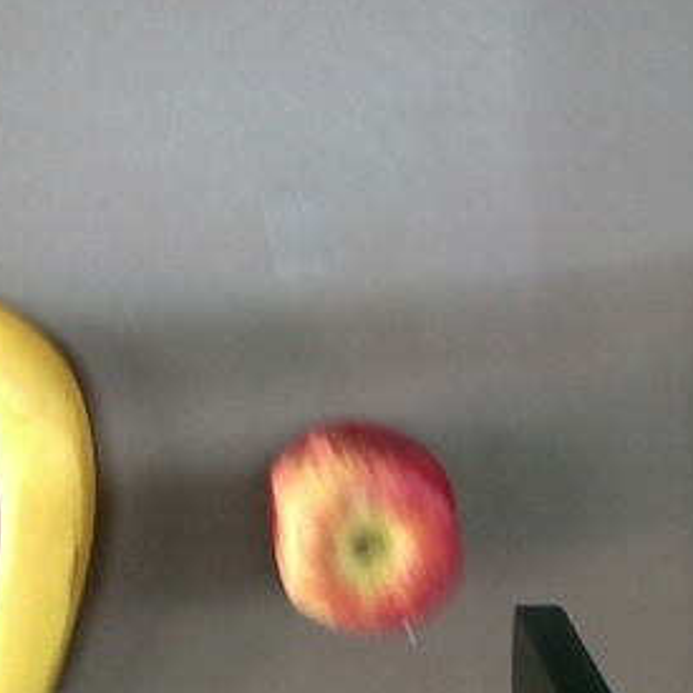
open gripper how much for the apple @ (366, 517)? Give it in m. No need to be exact.
0.06
